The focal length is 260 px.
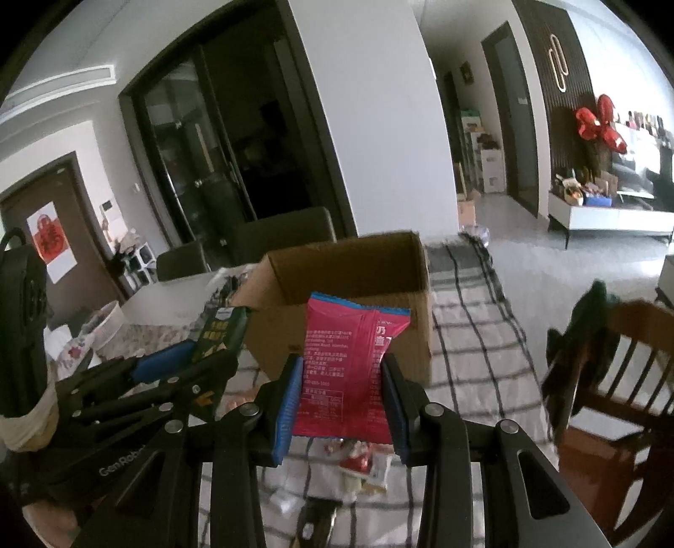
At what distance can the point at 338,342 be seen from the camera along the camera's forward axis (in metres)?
0.124

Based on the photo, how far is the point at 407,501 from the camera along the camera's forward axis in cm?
19.2

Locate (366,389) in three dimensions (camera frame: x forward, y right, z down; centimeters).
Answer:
(10.8, 1.1, 4.3)

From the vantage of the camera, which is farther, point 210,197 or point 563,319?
point 210,197

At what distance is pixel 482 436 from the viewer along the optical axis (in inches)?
2.46

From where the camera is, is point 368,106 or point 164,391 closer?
point 164,391

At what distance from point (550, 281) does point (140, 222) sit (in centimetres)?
324.1

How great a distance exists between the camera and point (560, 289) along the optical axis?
124.7cm

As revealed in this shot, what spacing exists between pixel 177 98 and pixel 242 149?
2.365ft

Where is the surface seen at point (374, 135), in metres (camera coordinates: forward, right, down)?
(1.142, 0.168, -0.779)

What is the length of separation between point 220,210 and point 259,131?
0.643 metres

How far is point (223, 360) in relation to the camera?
0.450 feet

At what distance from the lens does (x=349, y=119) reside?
111.0 centimetres

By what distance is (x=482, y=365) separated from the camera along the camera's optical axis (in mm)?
301

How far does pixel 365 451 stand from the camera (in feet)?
0.786

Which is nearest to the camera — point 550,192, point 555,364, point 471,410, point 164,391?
point 164,391

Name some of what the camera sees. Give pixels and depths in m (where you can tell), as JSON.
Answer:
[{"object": "pink snack packet", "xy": [346, 367], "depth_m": 0.115}, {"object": "wooden chair", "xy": [624, 371]}, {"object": "green packet", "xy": [221, 329], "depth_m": 0.159}, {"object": "cardboard box", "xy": [350, 291]}]

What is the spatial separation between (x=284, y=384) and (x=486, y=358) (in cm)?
31.6
